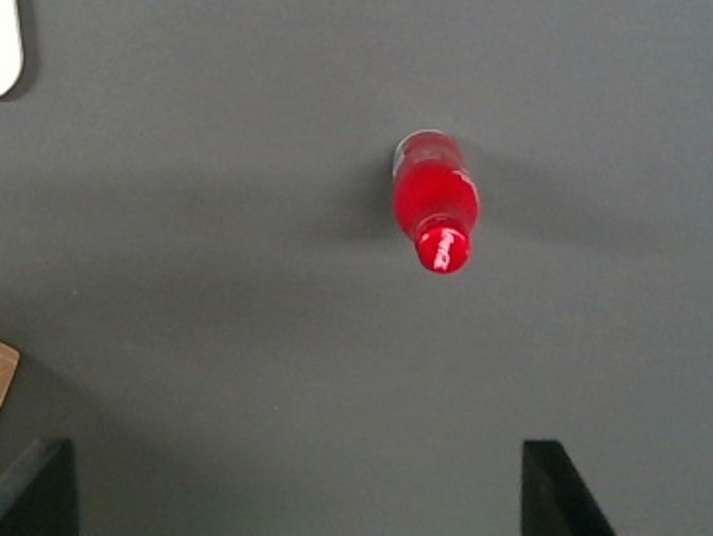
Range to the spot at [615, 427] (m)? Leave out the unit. 0.648
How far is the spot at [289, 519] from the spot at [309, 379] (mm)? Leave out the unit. 142
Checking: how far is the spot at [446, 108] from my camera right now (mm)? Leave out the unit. 554
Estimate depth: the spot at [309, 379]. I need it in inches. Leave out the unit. 25.3
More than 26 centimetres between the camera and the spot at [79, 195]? Yes.
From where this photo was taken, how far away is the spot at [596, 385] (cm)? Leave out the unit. 63.5
